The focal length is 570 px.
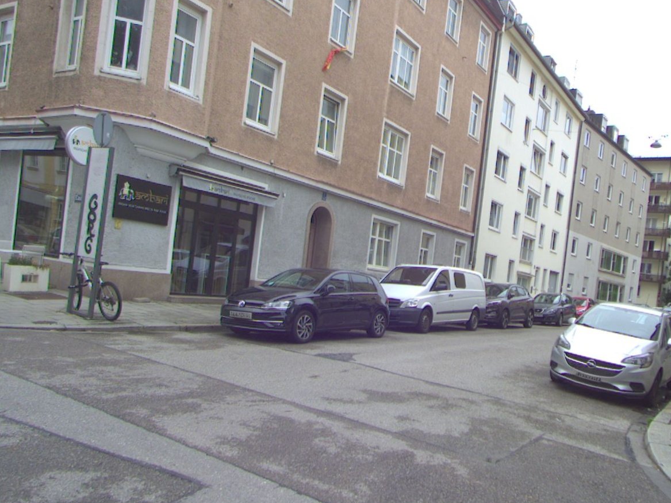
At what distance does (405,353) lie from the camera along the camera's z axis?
10.4 meters

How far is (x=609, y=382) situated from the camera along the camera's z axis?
8068 mm

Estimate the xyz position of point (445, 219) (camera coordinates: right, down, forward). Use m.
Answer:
(5.03, -1.40, 25.45)

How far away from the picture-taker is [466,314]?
16825 mm

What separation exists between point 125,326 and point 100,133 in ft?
10.9

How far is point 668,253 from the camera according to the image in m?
64.3

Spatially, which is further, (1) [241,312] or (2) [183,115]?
(2) [183,115]

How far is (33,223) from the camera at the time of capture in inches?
608

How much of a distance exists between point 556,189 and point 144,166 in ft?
103

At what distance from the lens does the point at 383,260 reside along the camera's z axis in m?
22.0

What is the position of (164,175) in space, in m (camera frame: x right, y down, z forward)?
(-3.95, -1.70, 14.04)

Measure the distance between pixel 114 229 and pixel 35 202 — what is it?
142 inches

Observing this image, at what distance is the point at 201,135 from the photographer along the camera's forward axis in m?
14.2

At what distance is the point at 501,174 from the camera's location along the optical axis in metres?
30.5

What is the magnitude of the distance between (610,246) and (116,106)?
46426 mm

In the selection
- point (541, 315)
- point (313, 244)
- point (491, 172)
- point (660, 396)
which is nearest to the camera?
point (660, 396)

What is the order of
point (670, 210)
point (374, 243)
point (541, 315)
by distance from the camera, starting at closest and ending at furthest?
point (374, 243) → point (541, 315) → point (670, 210)

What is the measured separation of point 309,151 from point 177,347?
396 inches

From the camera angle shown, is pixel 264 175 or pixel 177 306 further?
pixel 264 175

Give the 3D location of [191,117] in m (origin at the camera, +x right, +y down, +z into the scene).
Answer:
(-3.27, -2.98, 13.92)

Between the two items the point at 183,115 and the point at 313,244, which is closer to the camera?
the point at 183,115

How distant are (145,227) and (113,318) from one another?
365 centimetres

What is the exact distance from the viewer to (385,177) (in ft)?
71.2
